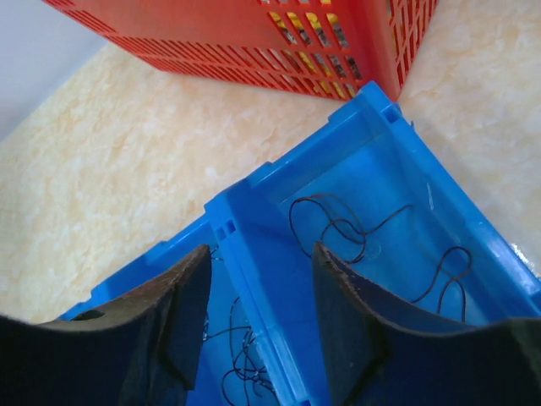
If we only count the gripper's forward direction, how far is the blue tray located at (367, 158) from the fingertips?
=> about 168 mm
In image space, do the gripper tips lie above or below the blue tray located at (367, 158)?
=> below
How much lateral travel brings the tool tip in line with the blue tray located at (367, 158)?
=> right: 101 mm
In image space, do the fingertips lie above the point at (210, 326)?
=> yes
